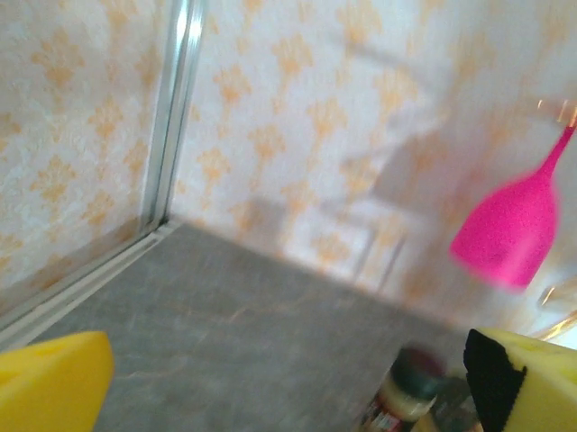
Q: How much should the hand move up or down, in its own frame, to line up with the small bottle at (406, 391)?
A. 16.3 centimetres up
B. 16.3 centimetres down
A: B
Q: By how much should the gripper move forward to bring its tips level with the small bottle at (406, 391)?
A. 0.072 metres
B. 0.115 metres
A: B
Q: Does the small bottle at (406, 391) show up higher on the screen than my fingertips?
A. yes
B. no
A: B
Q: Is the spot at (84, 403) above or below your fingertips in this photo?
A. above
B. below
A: B
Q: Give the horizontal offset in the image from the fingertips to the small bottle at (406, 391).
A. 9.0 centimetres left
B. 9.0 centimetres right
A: B
